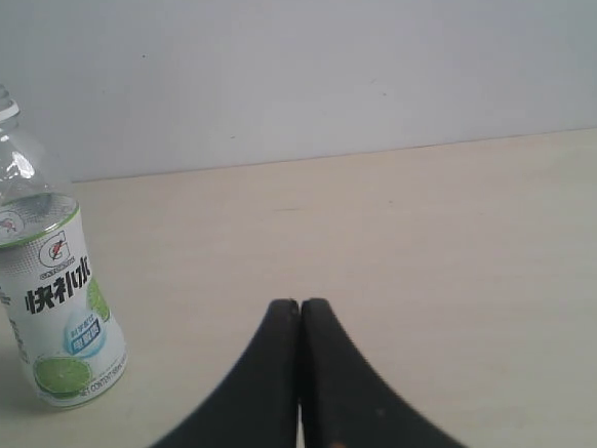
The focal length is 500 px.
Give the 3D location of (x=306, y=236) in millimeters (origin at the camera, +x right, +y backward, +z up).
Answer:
(8, -546, -13)

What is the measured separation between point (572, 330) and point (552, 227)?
15.3cm

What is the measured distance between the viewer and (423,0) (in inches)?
23.88

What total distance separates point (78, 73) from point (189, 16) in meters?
0.17

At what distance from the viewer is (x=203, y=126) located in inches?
27.33

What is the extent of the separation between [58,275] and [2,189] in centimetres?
6.4

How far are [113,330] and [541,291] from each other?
1.143 ft

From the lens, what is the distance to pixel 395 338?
1.328ft

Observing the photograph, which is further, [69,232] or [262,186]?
[262,186]

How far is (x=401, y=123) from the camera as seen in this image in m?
0.70

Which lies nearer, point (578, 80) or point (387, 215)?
point (387, 215)

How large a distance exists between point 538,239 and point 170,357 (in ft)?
1.18

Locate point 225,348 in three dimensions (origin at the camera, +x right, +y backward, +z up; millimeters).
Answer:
(-59, -414, -100)

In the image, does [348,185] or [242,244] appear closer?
[242,244]

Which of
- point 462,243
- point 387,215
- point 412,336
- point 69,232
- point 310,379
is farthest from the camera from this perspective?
point 387,215

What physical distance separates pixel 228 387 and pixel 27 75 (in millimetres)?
697

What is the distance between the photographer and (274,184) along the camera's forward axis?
664 millimetres

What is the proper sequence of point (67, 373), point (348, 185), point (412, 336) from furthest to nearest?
point (348, 185), point (412, 336), point (67, 373)

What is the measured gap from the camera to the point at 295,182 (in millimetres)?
661

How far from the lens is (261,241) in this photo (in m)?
0.55

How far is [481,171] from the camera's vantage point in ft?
2.09

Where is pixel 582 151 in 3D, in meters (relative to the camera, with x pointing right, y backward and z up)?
(0.369, -0.663, 0.095)

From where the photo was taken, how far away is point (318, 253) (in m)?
0.52
